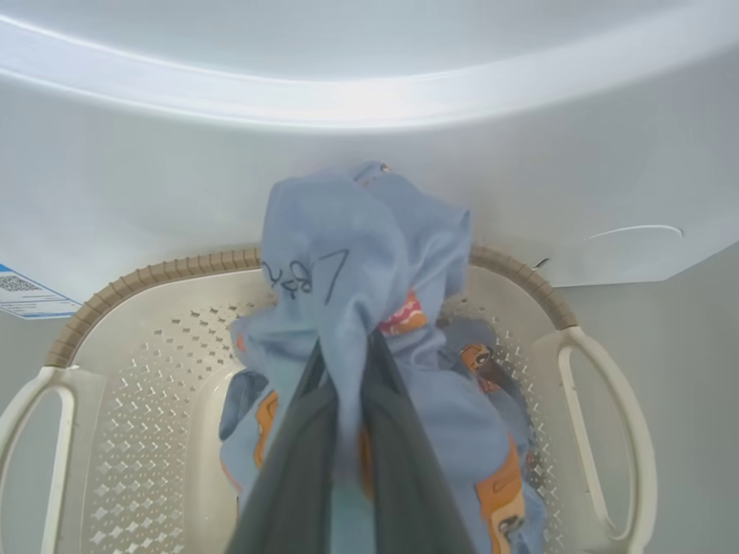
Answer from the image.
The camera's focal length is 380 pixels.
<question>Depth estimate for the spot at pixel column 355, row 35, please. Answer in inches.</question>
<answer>About 5.2 in.</answer>
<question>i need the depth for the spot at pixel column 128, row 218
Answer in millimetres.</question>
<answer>About 189 mm.</answer>
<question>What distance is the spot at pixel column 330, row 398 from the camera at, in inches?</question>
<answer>About 3.1 in.</answer>
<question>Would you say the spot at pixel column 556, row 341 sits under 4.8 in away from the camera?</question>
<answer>Nope.</answer>
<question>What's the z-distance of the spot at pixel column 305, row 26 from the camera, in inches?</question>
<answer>About 5.0 in.</answer>
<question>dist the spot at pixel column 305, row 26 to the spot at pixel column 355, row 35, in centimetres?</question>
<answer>About 1.8 cm.</answer>
